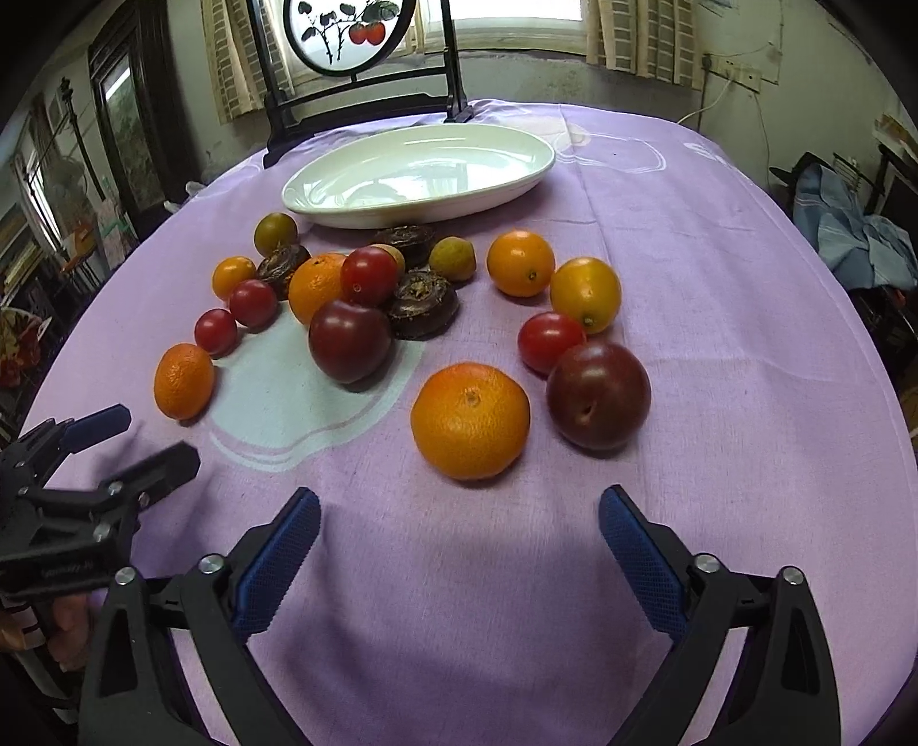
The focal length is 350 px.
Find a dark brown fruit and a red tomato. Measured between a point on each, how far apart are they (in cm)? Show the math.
Dark brown fruit: at (597, 384), depth ≈ 11.6 cm
Red tomato: at (546, 335), depth ≈ 14.6 cm
Gap in the image plane ≈ 2.4 cm
Depth gap = 14.6 − 11.6 = 3.0 cm
Total distance = √(gap in the image plane² + depth gap²) = √(2.4² + 3.0²) = 3.8 cm
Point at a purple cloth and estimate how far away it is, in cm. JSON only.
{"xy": [444, 612], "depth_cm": 10.4}
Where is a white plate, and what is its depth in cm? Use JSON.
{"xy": [428, 172], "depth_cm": 30.4}
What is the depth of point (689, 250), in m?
0.205
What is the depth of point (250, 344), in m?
0.193
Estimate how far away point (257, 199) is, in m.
0.351
